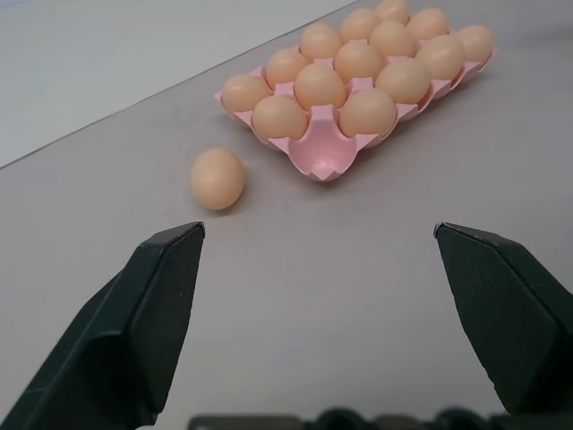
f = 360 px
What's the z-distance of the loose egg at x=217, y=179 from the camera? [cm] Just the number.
23
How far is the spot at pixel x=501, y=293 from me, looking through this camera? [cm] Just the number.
7
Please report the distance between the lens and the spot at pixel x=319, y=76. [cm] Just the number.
27
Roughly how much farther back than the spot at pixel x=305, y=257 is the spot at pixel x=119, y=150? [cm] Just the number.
8
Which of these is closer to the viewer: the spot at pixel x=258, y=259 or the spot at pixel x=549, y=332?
spot at pixel x=549, y=332
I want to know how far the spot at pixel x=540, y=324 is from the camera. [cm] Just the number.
6
